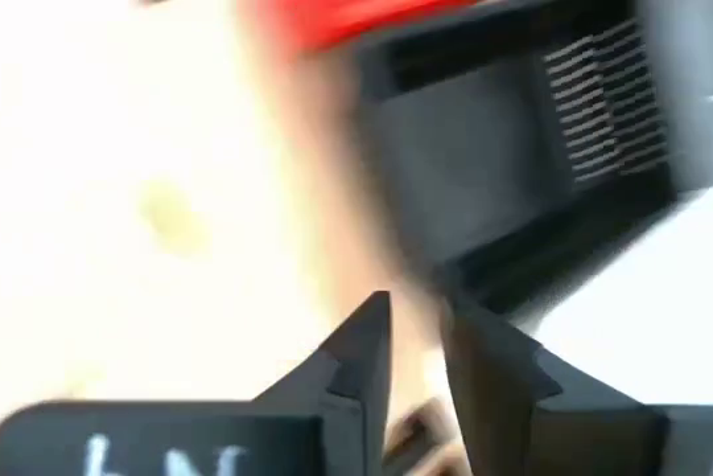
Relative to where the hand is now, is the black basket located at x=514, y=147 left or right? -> Looks like right.
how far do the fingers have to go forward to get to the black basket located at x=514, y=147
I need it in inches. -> That'd be 12.1 in.
